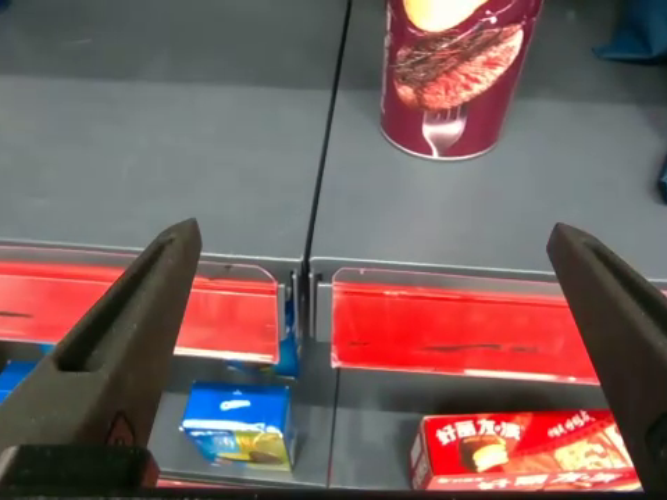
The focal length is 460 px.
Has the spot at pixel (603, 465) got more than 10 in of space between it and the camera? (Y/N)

Y

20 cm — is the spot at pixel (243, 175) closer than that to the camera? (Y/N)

N

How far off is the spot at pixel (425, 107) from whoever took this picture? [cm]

approx. 22.8 cm

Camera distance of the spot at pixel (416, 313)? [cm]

approx. 19.8 cm

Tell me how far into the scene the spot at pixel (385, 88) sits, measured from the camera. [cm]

approx. 24.3 cm

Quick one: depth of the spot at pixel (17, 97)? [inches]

approx. 11.4 in

